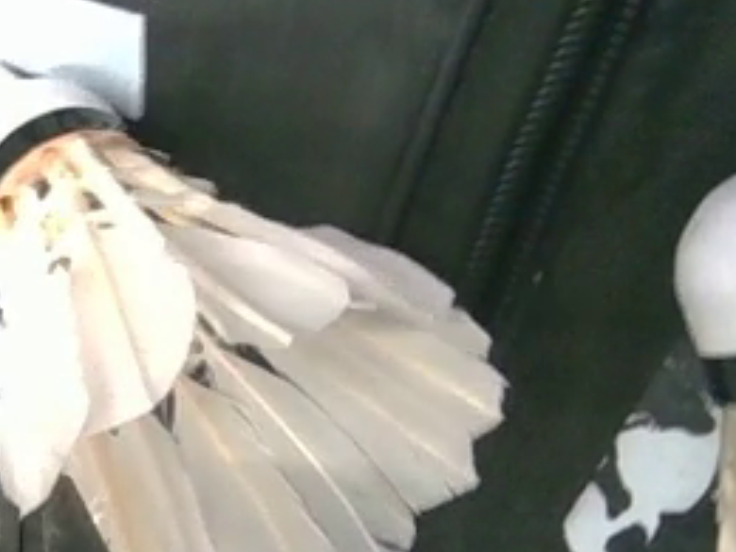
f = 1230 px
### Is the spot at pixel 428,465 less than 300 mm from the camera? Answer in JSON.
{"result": true}

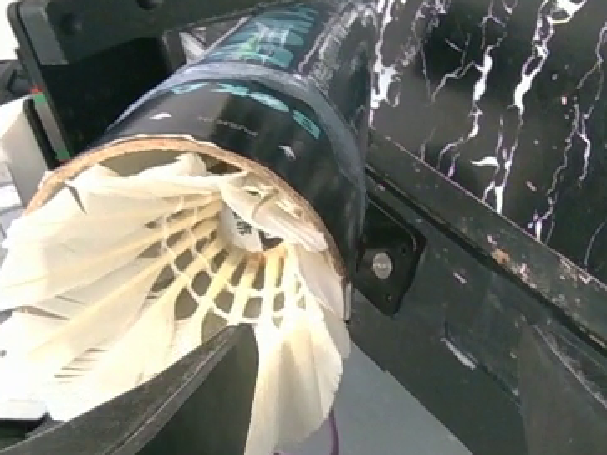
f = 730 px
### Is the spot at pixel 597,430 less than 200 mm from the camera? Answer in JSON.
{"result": true}

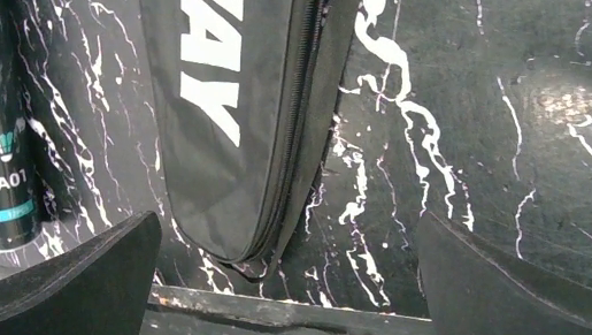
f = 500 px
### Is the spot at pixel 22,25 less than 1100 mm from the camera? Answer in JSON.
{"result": true}

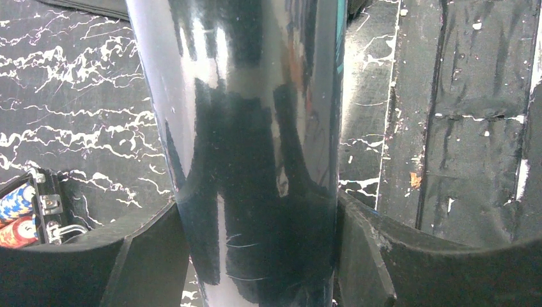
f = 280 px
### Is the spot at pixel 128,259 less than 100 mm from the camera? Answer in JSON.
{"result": true}

